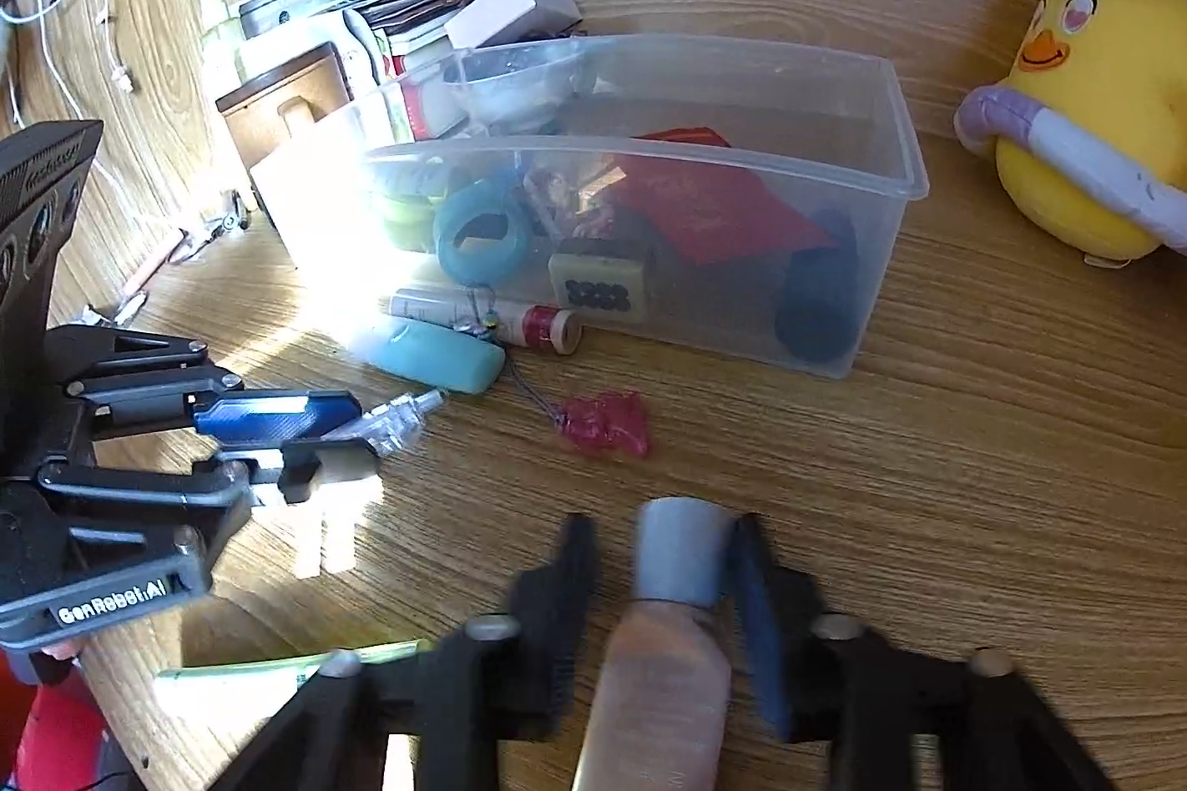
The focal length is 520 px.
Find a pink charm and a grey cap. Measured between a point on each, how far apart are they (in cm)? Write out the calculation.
Pink charm: pixel (610, 422), depth ≈ 15.1 cm
Grey cap: pixel (682, 552), depth ≈ 11.0 cm
Offset in the image plane ≈ 3.3 cm
Depth offset = 15.1 − 11.0 = 4.1 cm
Distance = √(offset in the image plane² + depth offset²) = √(3.3² + 4.1²) = 5.3 cm
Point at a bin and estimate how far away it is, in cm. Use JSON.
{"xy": [906, 176], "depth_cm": 10.5}
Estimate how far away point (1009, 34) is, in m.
0.216
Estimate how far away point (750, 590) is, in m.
0.095
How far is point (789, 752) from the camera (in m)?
0.094
